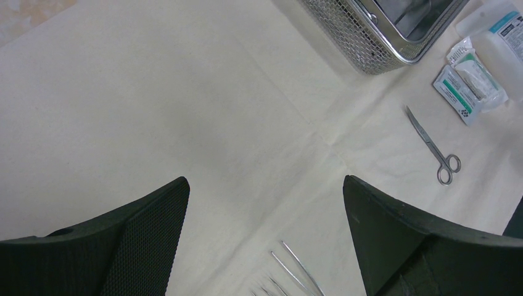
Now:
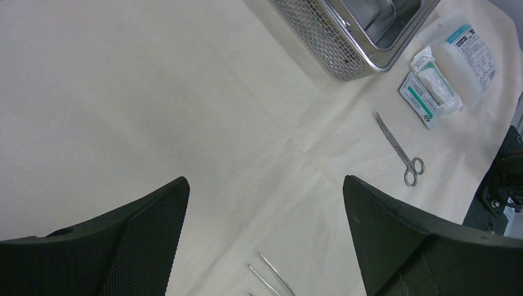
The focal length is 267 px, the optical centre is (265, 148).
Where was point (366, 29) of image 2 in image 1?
[397, 22]
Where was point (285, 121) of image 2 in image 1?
[310, 115]
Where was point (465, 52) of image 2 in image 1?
[512, 41]
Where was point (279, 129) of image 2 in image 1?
[304, 122]
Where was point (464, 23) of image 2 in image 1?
[511, 10]
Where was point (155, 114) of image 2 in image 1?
[187, 106]
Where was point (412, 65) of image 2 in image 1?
[449, 57]
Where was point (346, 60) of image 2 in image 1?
[373, 53]
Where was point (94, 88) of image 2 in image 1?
[135, 83]
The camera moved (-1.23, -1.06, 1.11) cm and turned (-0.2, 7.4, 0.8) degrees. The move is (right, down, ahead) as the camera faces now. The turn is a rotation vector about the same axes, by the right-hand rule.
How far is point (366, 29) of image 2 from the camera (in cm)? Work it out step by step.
Same point in image 1: (397, 22)
Lens distortion: small
Corrected for the turn = (397, 22) rotated by (0.2, -7.4, -0.8) degrees = (355, 26)
Disparity in x = 355 - 366 = -11 px
Pixels from centre = 355 - 265 = 90 px
Depth = (focal length * move right - pixels from centre * move ahead) / disparity = (267 * (-1.23) - 90 * 1.11) / (-11) = (-328.41 - 99.9) / (-11) = -428.31 / (-11) = 38.9 cm
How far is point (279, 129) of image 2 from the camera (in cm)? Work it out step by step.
Same point in image 1: (304, 122)
Lens distortion: small
Corrected for the turn = (304, 122) rotated by (0.2, -7.4, -0.8) degrees = (269, 121)
Disparity in x = 269 - 279 = -10 px
Pixels from centre = 269 - 265 = 4 px
Depth = (focal length * move right - pixels from centre * move ahead) / disparity = (267 * (-1.23) - 4 * 1.11) / (-10) = (-328.41 - 4.44) / (-10) = -332.85 / (-10) = 33.3 cm
